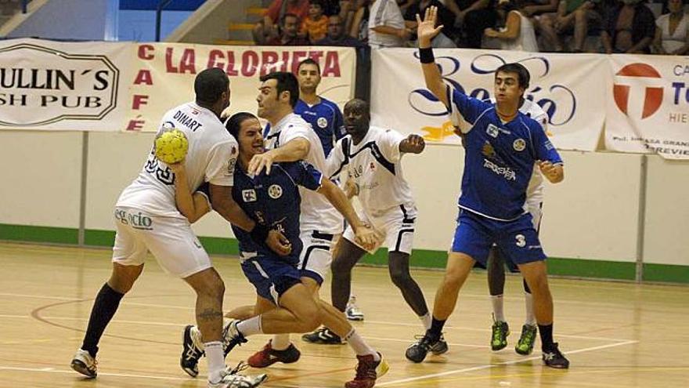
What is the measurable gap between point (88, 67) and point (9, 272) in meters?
4.66

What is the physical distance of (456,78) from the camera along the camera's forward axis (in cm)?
1755

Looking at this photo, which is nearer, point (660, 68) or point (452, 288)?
point (452, 288)

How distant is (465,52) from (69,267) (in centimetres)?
592

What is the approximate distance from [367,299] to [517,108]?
4732mm

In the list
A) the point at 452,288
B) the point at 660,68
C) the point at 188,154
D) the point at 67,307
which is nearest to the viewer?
the point at 188,154

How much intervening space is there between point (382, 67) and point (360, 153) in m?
7.02

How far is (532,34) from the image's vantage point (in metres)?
18.0

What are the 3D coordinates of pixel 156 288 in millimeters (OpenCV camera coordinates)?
(-2074, 1048, 14516)

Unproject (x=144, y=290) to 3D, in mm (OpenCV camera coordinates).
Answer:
(-2177, 1048, 14281)

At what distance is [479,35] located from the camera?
18.3 meters

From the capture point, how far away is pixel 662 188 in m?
16.7

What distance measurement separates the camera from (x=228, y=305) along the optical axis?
13.0 m

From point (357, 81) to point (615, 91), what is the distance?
3.51m

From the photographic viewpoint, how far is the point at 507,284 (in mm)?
16688

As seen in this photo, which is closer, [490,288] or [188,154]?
[188,154]

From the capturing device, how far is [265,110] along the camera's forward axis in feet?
29.7

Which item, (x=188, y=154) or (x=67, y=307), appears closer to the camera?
(x=188, y=154)

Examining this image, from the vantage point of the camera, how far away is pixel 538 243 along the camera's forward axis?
9.85 metres

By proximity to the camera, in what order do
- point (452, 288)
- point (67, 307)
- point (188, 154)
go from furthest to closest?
1. point (67, 307)
2. point (452, 288)
3. point (188, 154)

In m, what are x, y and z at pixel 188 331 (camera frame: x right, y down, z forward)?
(-1.03, 0.91, 8.69)

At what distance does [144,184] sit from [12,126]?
11421 mm

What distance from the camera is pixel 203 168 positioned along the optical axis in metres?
8.00
